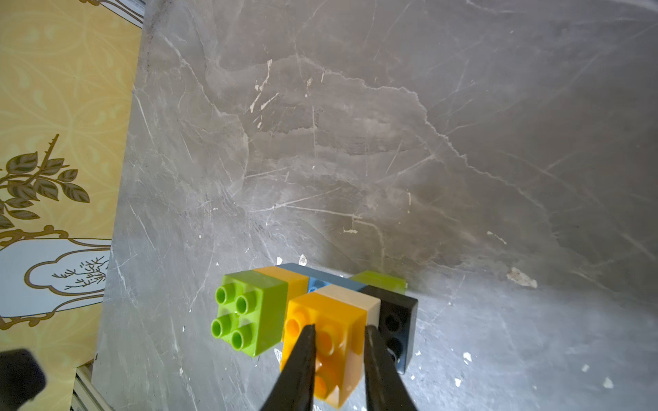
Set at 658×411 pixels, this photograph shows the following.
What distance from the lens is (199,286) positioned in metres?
0.263

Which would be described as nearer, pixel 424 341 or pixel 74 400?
pixel 424 341

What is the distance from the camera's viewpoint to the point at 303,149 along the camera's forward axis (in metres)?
0.209

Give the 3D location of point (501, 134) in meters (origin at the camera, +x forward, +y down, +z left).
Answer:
(0.141, -0.041, -0.101)

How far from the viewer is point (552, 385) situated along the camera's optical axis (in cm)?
12.3

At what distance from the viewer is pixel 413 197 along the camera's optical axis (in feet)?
0.531

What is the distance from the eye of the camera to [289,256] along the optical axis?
0.207m

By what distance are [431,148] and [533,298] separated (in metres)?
0.101

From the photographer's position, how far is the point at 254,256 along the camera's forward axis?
22.6cm

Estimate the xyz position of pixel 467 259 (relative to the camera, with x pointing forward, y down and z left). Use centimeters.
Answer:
(14.4, 3.1, -8.1)

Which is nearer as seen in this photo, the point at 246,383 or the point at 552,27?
the point at 552,27

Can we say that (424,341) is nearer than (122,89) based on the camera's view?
Yes

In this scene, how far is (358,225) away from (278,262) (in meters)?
0.086

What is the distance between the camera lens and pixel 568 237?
12.4 cm

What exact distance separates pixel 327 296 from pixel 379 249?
7.5 cm

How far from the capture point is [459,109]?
153 mm

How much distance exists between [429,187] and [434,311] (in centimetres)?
7.6

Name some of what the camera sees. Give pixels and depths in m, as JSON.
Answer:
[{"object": "yellow brick", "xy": [336, 313], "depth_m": 0.090}]
